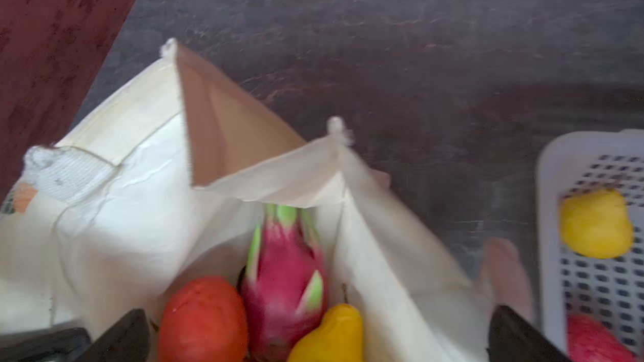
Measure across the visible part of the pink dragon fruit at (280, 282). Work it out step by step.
Physical size ≈ 7.3 cm
Opposite edges: (243, 282), (326, 284)
Apparent size = √((326 - 243)² + (284 - 282)²) = 83 px
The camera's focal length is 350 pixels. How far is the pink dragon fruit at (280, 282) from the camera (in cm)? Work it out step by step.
Distance = focal length × physical size / apparent size = 350 × 7.3 / 83 = 30.8 cm
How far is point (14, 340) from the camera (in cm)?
17.8
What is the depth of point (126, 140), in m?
0.192
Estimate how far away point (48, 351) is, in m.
0.180
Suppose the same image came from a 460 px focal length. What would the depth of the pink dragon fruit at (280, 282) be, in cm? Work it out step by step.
Distance = focal length × physical size / apparent size = 460 × 7.3 / 83 = 40.5 cm
